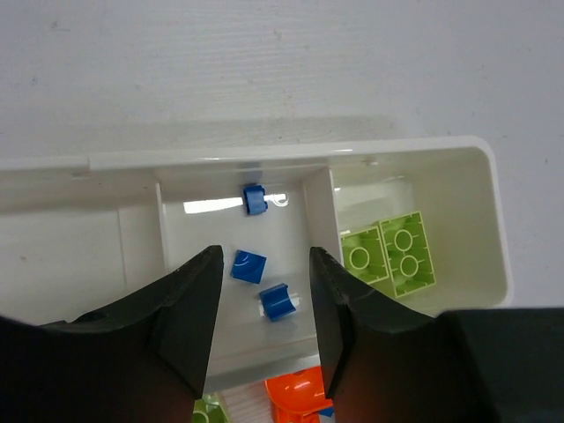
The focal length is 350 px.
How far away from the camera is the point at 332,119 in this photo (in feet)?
0.76

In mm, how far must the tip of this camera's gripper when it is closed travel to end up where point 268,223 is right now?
59

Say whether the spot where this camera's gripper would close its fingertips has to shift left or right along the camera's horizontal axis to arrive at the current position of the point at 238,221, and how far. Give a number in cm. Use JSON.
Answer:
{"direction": "left", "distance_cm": 2.1}

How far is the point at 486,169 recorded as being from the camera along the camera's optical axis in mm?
188

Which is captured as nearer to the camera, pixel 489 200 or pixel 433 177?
pixel 489 200

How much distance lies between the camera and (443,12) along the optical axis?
266 mm

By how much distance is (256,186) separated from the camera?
19.9 centimetres

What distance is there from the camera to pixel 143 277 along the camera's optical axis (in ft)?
0.61

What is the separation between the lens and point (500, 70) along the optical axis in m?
0.28

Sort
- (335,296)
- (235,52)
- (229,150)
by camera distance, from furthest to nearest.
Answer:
1. (235,52)
2. (229,150)
3. (335,296)

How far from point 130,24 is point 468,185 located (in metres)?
0.22

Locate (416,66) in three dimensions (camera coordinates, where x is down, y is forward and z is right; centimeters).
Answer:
(-11.2, 25.5, 9.9)

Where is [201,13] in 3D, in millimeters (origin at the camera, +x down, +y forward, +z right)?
(-124, 209, -51)

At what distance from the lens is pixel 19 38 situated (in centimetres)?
18.0

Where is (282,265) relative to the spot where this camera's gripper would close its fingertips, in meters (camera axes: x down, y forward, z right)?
(0.013, 0.059, 0.005)

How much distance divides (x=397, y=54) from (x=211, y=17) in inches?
5.29

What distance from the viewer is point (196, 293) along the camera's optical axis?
0.10 metres

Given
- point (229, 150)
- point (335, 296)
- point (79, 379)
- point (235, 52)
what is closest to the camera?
point (79, 379)

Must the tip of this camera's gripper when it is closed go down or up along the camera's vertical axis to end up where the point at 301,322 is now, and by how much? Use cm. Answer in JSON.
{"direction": "down", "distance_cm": 4.8}

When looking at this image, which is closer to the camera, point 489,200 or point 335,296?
point 335,296

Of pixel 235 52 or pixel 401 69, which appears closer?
pixel 235 52

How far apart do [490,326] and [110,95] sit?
21.1 centimetres

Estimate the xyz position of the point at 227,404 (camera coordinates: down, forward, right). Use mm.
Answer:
(109, 197, -32)

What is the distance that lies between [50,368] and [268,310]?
161 millimetres

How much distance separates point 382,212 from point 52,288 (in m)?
0.20

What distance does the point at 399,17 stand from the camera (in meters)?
0.25

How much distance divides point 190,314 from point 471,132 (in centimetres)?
25.9
